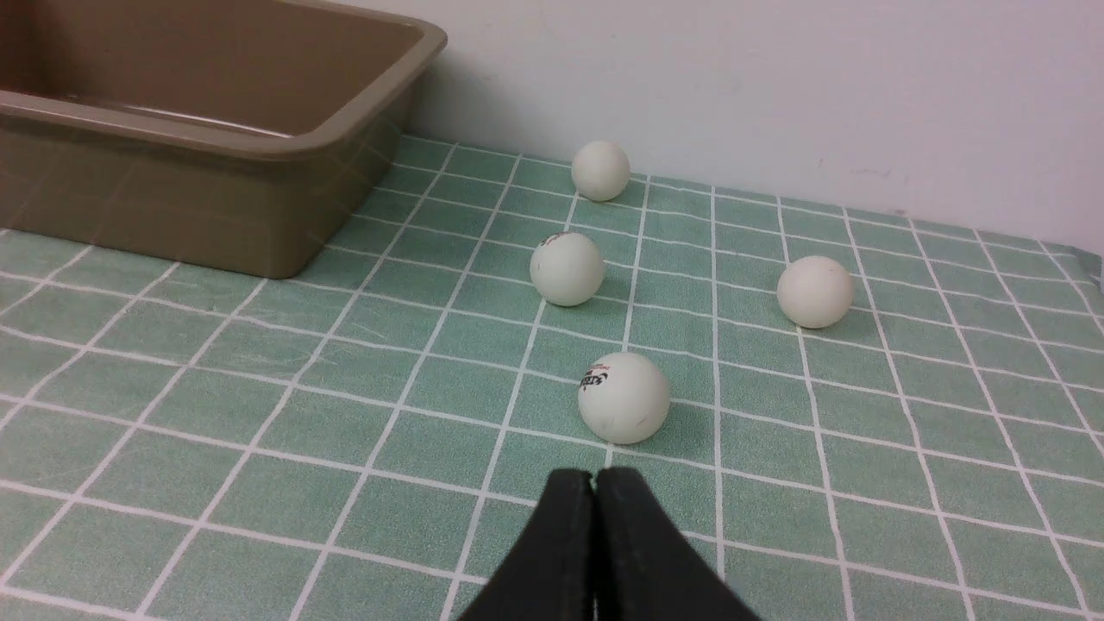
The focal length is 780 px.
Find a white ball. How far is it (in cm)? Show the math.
Pixel: (626, 385)
Endpoints: (591, 365), (656, 431)
Apparent size = sqrt((656 - 591)**2 + (431 - 365)**2) = 93 px
Real size ~ 4.0 cm
Depth = focal length * real size / apparent size = 780 * 4.0 / 93 = 33.5 cm
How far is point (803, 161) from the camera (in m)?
0.571
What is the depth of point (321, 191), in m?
0.405
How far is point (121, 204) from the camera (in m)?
0.394
